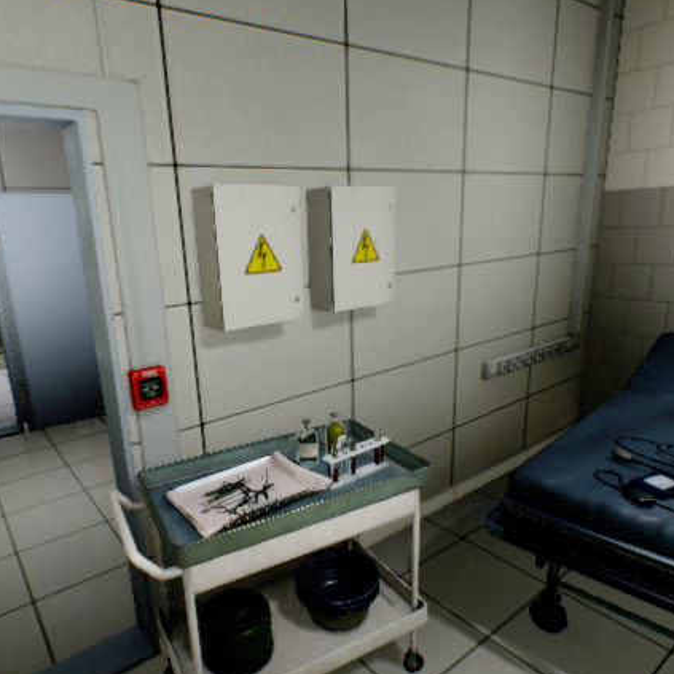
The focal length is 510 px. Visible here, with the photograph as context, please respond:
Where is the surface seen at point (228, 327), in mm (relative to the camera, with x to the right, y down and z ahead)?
(-402, -29, 1837)

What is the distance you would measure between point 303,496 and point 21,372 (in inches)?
147

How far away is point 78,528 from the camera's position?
2.92m

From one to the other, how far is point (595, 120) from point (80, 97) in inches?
127

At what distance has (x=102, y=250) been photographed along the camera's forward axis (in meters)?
1.67

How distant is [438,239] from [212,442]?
159 centimetres

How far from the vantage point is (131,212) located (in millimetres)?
1696

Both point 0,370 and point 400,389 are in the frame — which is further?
point 0,370

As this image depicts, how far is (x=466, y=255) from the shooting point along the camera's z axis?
2954 millimetres

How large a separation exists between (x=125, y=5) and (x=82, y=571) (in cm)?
255

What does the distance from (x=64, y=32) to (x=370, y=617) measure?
88.3 inches

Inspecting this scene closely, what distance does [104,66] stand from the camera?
1.59 m

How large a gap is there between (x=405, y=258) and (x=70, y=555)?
2427mm

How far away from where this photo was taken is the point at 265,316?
1935 mm

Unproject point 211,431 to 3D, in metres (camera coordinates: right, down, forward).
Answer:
(-0.52, 0.39, 2.03)

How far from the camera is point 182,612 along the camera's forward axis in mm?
1913

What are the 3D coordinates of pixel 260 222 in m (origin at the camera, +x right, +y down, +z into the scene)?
(-0.29, -0.41, 1.86)

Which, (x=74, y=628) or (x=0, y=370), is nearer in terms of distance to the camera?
(x=74, y=628)

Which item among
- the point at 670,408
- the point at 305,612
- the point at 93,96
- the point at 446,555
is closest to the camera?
the point at 93,96

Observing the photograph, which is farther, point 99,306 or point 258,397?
point 258,397

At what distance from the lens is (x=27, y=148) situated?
4147mm

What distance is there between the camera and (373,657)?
2.03m

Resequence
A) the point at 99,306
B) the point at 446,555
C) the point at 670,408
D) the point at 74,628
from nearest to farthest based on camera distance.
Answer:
the point at 99,306, the point at 74,628, the point at 670,408, the point at 446,555
